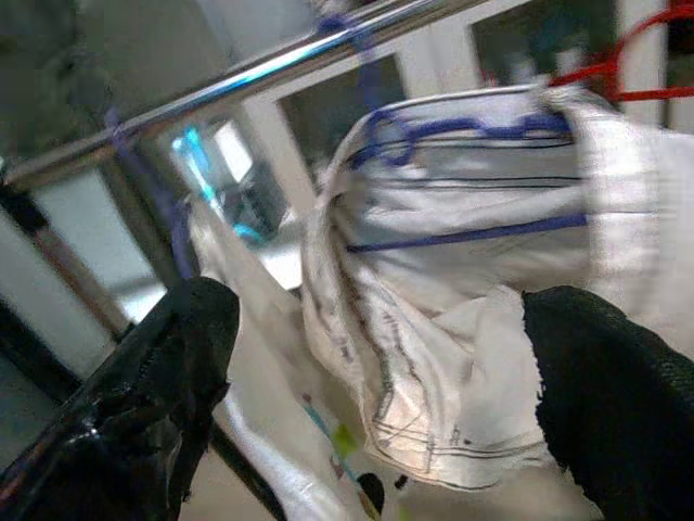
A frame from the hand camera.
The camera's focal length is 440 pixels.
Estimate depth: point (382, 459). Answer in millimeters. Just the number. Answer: 407
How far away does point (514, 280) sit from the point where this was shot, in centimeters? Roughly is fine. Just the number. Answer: 33
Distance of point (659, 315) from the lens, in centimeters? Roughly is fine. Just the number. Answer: 21
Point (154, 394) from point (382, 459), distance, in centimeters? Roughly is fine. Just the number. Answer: 39
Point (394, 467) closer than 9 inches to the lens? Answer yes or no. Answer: no
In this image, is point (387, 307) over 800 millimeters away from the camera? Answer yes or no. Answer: no
